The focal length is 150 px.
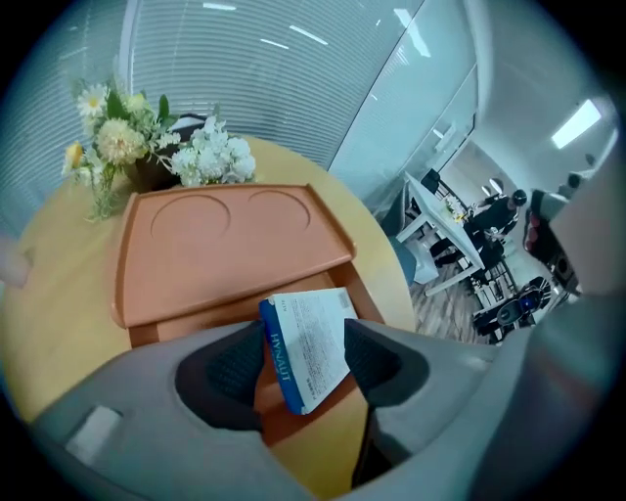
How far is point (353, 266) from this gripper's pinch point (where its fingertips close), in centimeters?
9.2

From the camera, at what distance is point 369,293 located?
0.17 meters

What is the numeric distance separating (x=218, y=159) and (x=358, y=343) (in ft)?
1.12

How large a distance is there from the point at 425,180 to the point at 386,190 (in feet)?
4.35

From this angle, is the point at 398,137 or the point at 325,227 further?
the point at 398,137

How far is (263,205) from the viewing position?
0.583 feet

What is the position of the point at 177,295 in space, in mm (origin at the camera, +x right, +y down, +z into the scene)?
(-106, 36, 91)

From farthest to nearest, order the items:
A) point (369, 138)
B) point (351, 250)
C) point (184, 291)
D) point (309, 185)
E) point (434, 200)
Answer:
point (434, 200)
point (369, 138)
point (309, 185)
point (351, 250)
point (184, 291)

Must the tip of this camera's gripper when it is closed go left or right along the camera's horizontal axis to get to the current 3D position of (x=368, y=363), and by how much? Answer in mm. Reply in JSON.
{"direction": "right", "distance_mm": 22}

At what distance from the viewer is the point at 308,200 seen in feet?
0.71

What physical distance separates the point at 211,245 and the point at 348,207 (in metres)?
0.37

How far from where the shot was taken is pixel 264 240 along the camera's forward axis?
0.492ft

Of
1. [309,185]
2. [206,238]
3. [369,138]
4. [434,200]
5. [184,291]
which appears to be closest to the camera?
[184,291]

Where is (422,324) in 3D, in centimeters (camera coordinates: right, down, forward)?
(115.8, 78.6, 123.3)

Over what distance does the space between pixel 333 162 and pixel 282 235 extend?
1033 mm

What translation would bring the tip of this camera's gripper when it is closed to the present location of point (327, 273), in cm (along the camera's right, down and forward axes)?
(1.6, -1.7, 10.9)

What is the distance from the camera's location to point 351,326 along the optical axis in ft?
0.26

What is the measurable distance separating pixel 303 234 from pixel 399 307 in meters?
0.24

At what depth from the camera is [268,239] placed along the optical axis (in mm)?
153

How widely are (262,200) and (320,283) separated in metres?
0.14

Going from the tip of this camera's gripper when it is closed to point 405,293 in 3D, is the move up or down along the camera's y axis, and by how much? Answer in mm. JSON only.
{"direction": "down", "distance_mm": 43}

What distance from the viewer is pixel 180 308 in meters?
0.09

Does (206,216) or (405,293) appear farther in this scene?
(405,293)

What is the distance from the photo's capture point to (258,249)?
14.2 cm

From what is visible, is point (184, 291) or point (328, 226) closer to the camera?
point (184, 291)

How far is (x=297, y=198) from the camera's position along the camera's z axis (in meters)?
0.21

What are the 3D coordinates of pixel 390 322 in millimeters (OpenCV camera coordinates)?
(141, 130, 228)
